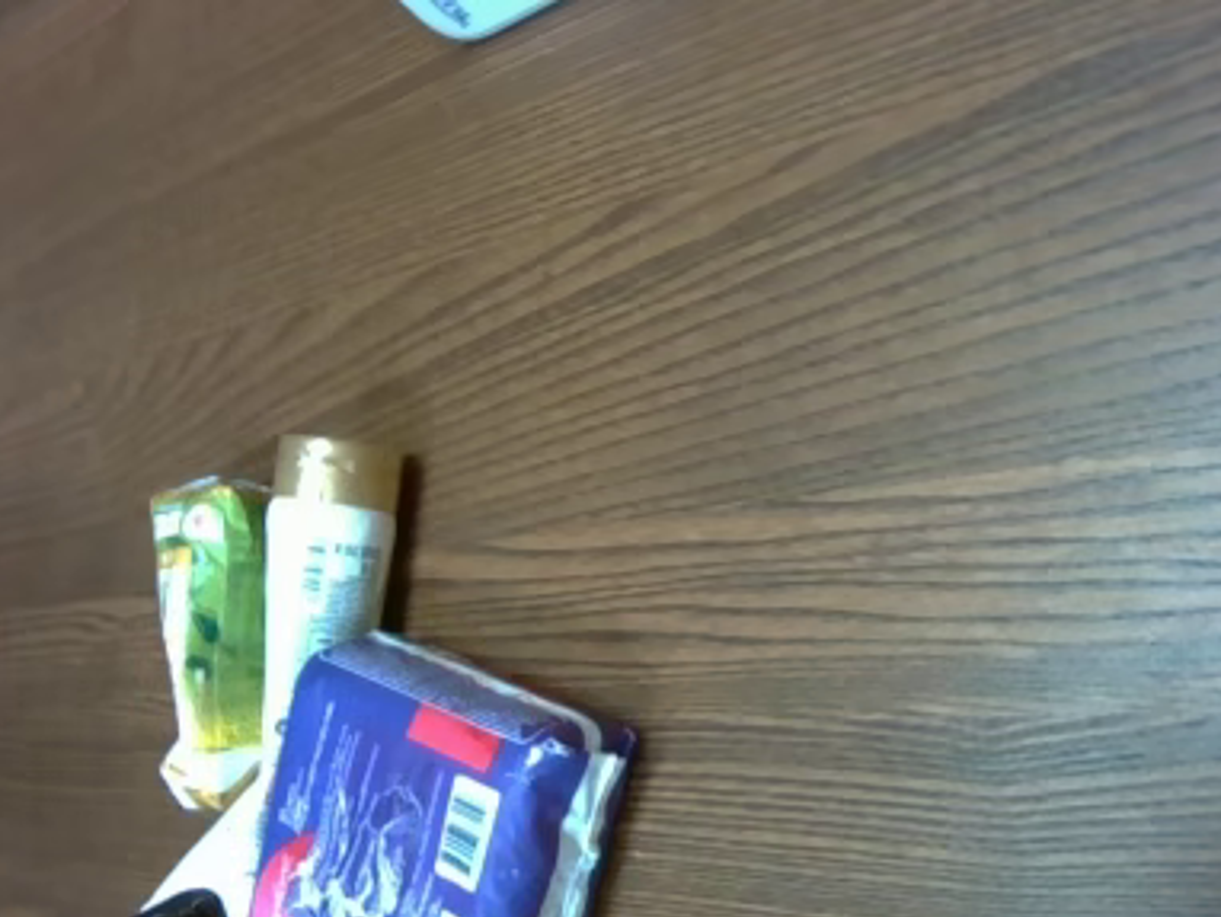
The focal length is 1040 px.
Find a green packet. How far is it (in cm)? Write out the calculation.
Pixel: (206, 512)
Opposite edges: (199, 807), (211, 478)
Span in the image = √((211 − 199)² + (807 − 478)²) = 329 px
Real span ≈ 13.5 cm
Distance = focal length × real span ÷ span in the image = 1040 × 13.5 ÷ 329 = 42.7 cm
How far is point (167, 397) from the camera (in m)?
0.521
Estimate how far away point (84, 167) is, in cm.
58.1
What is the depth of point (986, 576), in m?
0.307
